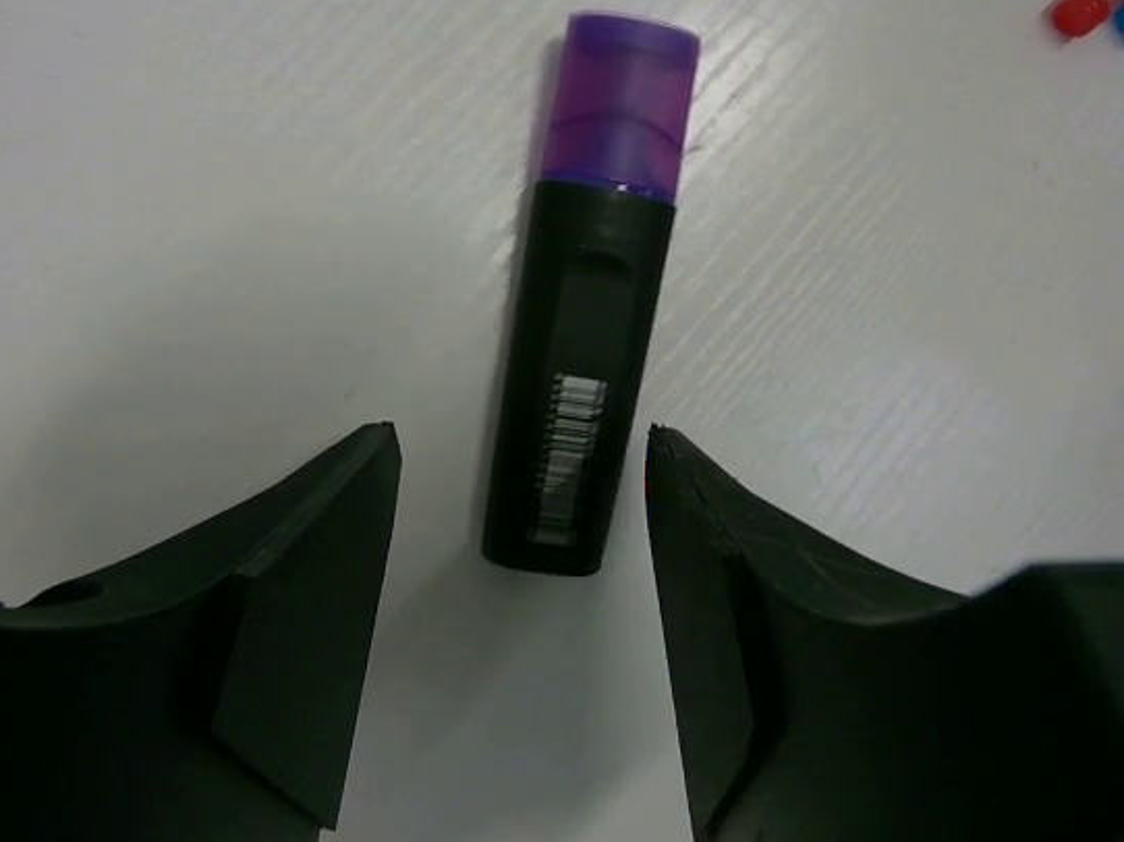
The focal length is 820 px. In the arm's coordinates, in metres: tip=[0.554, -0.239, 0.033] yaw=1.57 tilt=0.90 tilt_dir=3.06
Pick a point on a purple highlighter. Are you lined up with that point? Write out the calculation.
Purple highlighter: pixel (587, 324)
Where the gripper would land if lowered straight down: (514, 445)
Error right in the picture ≈ 0.013 m
Error up in the picture ≈ 0.022 m
Picture right, in the arm's axes = (cos(yaw), sin(yaw)) = (cos(1.57), sin(1.57)) = (0.001, 1.000)
Picture up, in the arm's axes = (-sin(yaw), cos(yaw)) = (-1.000, 0.001)
Move = error right × picture right + error up × picture up = 0.013 × (0.001, 1.000) + 0.022 × (-1.000, 0.001) = (-0.022, 0.013) m
Goal = tip + move = (0.554, -0.239) + (-0.022, 0.013) = (0.532, -0.226) m
Length of the move = √((-0.022)² + 0.013²) = 0.026 m
Lined up (within 0.02 m)? 0.026 ≥ 0.02, so no
